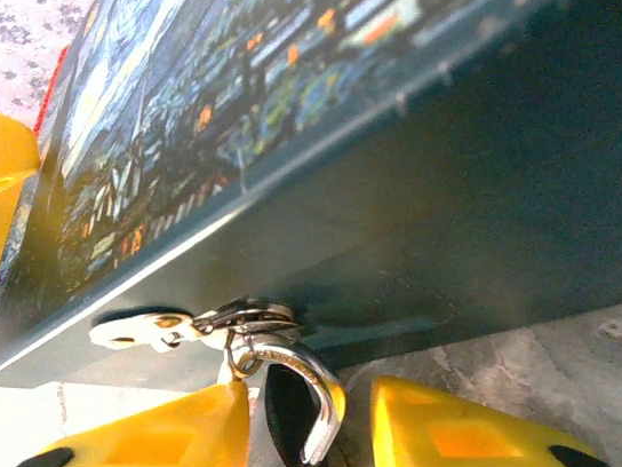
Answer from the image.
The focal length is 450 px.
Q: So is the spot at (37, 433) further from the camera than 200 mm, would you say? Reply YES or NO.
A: YES.
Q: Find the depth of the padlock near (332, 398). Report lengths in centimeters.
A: 8.8 cm.
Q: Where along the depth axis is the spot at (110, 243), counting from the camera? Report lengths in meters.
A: 0.066 m.
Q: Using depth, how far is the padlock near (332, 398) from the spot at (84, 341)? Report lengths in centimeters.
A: 4.8 cm.
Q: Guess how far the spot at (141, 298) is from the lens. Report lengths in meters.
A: 0.061 m.
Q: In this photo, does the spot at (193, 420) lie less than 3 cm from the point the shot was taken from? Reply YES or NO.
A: NO.
